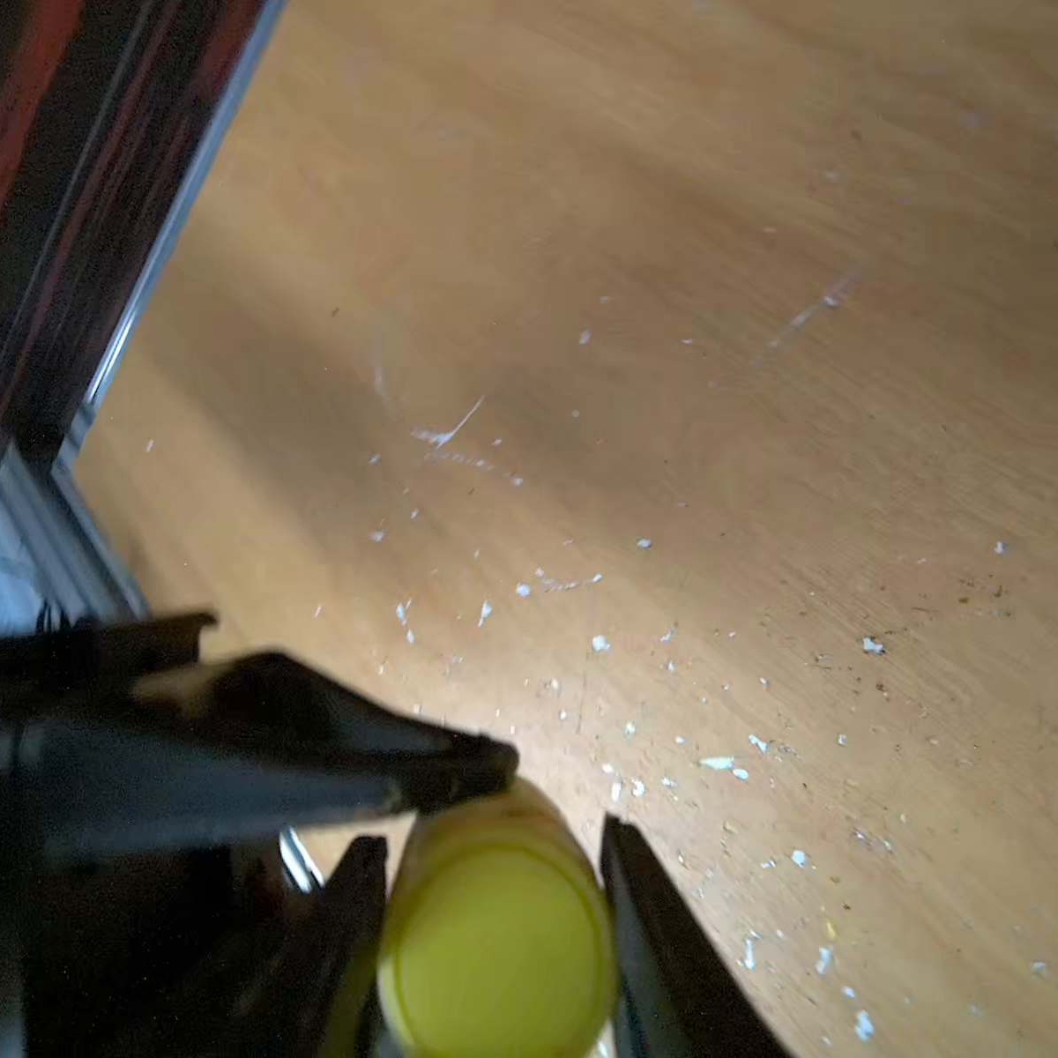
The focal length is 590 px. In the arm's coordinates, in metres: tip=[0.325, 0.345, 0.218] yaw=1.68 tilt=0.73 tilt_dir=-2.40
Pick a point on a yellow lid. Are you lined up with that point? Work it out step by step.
Yellow lid: pixel (498, 979)
Where the gripper would land if it went straight down: (480, 861)
Offset right in the picture ≈ 0.009 m
Offset up in the picture ≈ -0.009 m
Picture right, in the arm's axes = (cos(yaw), sin(yaw)) = (cos(1.68), sin(1.68)) = (-0.109, 0.994)
Picture up, in the arm's axes = (-sin(yaw), cos(yaw)) = (-0.994, -0.109)
Move = offset right × picture right + offset up × picture up = 0.009 × (-0.109, 0.994) + (-0.009) × (-0.994, -0.109) = (0.008, 0.010) m
New position = tip + move = (0.325, 0.345) + (0.008, 0.010) = (0.333, 0.355) m
Distance to move = √(0.008² + 0.010²) = 0.013 m
Lined up (within 0.02 m)? 0.013 < 0.02, so yes
